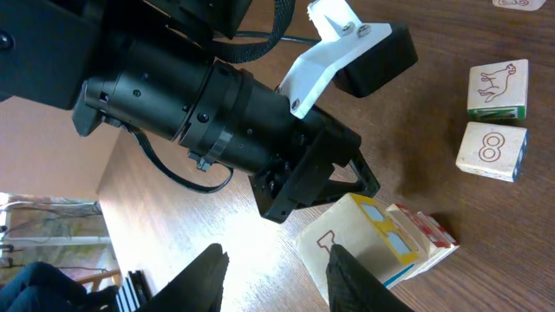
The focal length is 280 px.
Q: Camera-wise, the horse block at <496, 87> or the spot at <16, 67>, which is closer? Tell me briefly.
A: The spot at <16, 67> is closest.
Q: Guess how far the spot at <349, 139> is from the lens. Report lengths in inches. Tell me briefly.
A: Approximately 6.0 in.
Q: closer to camera: the spot at <336, 19> or the spot at <86, 44>? Tell me briefly.
A: Closer: the spot at <86, 44>
Q: What's the z-distance of the spot at <390, 114> from the camera? Report lengths in inches. Tell me briefly.
A: Around 10.0 in.
